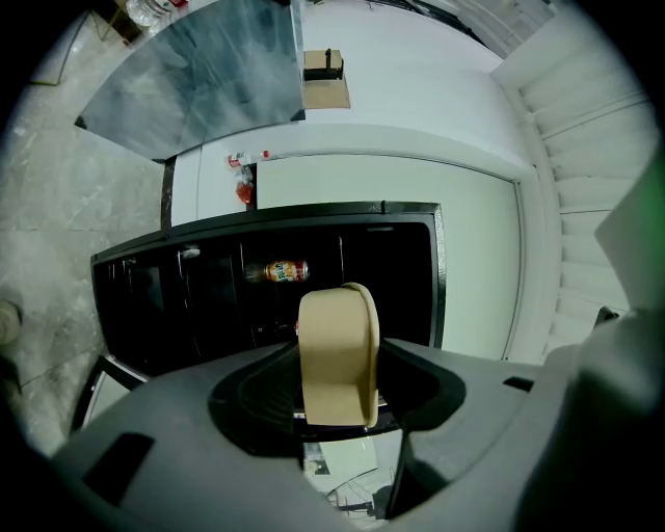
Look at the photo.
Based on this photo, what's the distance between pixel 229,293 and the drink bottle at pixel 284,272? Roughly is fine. 262 mm.
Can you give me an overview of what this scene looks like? A wide, round-edged view looks down past a grey and black gripper at a black compartmented bin with a bottle lying inside. Around it are white and pale green surfaces, a grey marbled panel and a light grey floor. A few other items, including a small bottle with a red cap, sit beyond the bin.
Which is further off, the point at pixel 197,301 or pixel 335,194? Pixel 335,194.
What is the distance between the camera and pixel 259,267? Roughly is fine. 434 mm.
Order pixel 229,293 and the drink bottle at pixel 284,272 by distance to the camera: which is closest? The drink bottle at pixel 284,272.
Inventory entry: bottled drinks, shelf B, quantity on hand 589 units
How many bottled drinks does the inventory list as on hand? 589 units
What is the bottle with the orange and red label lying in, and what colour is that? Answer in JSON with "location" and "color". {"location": "a bin or tray divided into compartments", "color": "black"}
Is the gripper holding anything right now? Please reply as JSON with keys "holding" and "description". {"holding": true, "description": "a tan, smooth object with a rounded rim along one side"}
